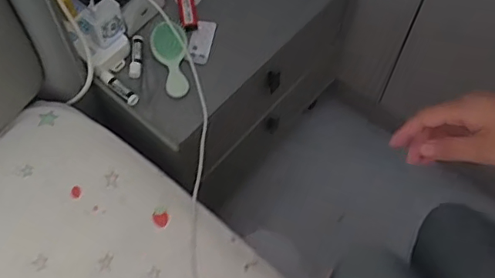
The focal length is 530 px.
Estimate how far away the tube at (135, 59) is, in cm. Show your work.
Endpoints: (138, 34), (134, 79)
Physical span ≈ 6.7 cm
Span in pixels = √((138 − 134)² + (79 − 34)²) = 45 px
Distance = focal length × physical span ÷ span in pixels = 530 × 6.7 ÷ 45 = 78.9 cm
